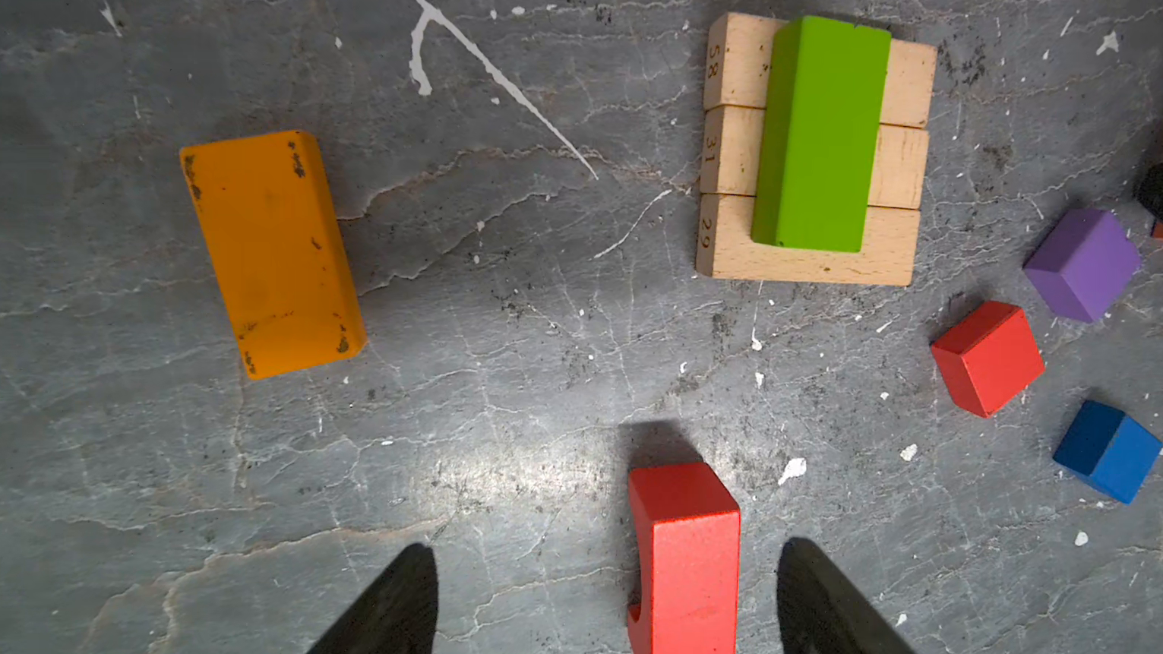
In this photo, which way must the orange block seen at (x=257, y=181) travel vertically to reach the orange-red block seen at (x=683, y=507): up or down?
A. up
B. down

B.

Could you check if the orange block seen at (x=257, y=181) is to the left or right of the orange-red block seen at (x=683, y=507) in this image?
A. left
B. right

A.

Check this for me: is the green block seen at (x=830, y=58) narrower than 6.8 cm?
A. Yes
B. No

A.

In the displayed image, does the green block seen at (x=830, y=58) lie down or up relative to the orange block seen at (x=257, y=181)?
A. up
B. down

A.

I'm trying to figure out the layout here. Is the green block seen at (x=830, y=58) on the left or the right of the orange block seen at (x=257, y=181) in the photo?
A. right
B. left

A.

